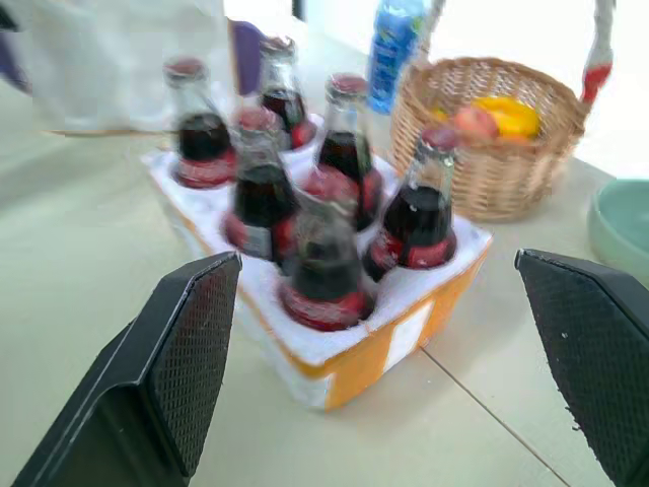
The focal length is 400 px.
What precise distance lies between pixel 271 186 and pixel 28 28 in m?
0.39

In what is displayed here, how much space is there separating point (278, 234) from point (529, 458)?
0.783 ft

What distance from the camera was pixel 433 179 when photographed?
0.816 feet

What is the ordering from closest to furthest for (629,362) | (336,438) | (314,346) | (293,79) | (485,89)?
(629,362)
(314,346)
(336,438)
(293,79)
(485,89)

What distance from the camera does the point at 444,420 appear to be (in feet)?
0.98

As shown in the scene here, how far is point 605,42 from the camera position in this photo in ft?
1.26

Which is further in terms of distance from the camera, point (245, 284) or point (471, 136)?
point (471, 136)

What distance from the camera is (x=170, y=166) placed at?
0.35m

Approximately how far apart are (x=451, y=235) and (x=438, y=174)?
0.05 metres

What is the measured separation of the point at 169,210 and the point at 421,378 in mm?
252

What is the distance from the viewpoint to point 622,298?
0.07 m

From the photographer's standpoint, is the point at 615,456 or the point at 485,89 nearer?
the point at 615,456

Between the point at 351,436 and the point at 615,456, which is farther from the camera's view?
the point at 351,436

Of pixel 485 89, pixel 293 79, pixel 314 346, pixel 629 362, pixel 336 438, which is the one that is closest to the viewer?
pixel 629 362

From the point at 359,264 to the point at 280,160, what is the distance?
0.09m

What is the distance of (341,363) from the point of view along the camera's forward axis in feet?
0.77

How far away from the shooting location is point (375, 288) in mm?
266

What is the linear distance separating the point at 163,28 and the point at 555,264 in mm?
509

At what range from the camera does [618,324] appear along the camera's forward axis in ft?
0.22

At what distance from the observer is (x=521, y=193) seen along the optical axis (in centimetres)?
44.3

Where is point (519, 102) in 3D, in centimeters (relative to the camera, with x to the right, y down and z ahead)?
(25.1, -17.6, 50.0)

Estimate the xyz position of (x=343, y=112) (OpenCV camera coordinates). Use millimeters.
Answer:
(16, -93, 285)

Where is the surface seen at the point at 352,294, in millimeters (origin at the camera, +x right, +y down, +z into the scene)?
(19, 30, 237)
